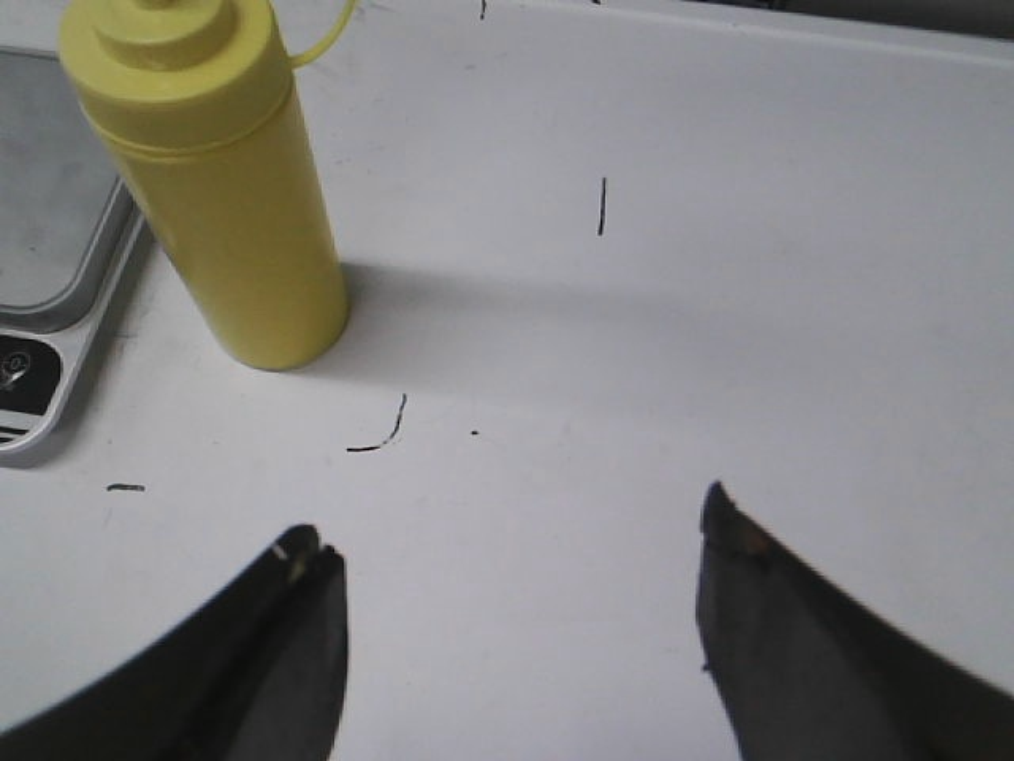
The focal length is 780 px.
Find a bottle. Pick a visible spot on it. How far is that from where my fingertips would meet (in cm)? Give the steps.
Where the fingertips would meet: at (522, 576), depth: about 11.7 cm
Bottle: at (184, 83), depth: about 21.9 cm
Ahead = object depth - fingertip depth = 21.9 - 11.7 = 10.2 cm
Right of the fingertips: about -9.1 cm
Down from the fingertips: about -10.9 cm
Total distance = sqrt(ahead^2 + right^2 + down^2) = sqrt(10.2^2 + (-9.1)^2 + (-10.9)^2) = 17.5 cm
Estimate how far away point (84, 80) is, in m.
0.219
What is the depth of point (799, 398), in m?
0.371
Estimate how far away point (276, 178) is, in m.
0.259
